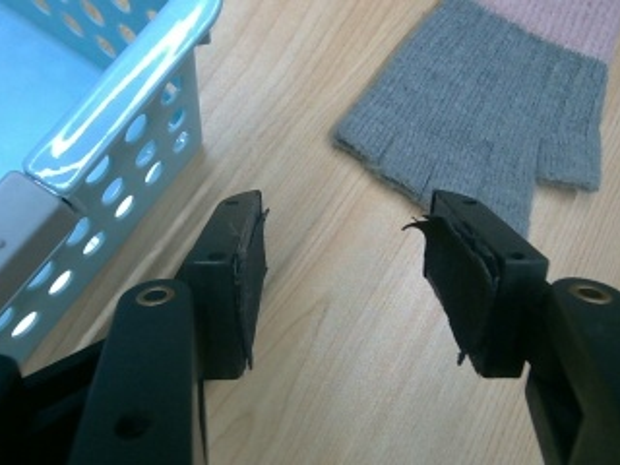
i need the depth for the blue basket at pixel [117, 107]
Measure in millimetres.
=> 84 millimetres
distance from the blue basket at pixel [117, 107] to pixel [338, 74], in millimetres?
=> 128 millimetres
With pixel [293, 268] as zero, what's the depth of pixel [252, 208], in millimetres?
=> -64 millimetres
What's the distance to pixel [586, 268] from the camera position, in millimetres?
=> 182 millimetres
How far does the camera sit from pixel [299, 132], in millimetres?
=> 181 millimetres
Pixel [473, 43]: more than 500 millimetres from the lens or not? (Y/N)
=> N
